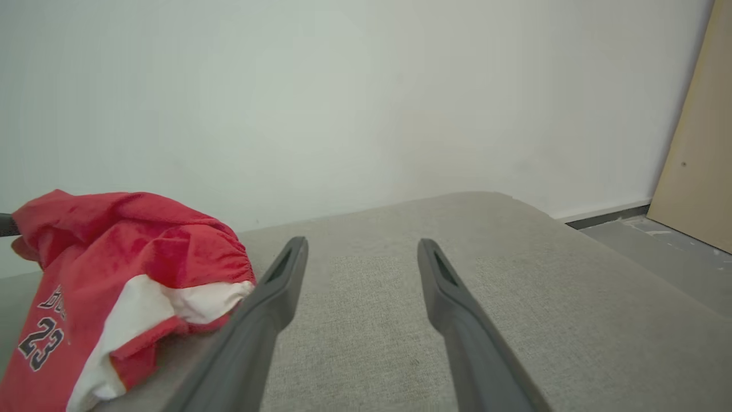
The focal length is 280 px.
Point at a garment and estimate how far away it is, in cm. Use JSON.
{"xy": [148, 275], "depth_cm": 21.7}
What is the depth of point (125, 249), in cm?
23.2
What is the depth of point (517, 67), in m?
0.69
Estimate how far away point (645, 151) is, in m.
0.89
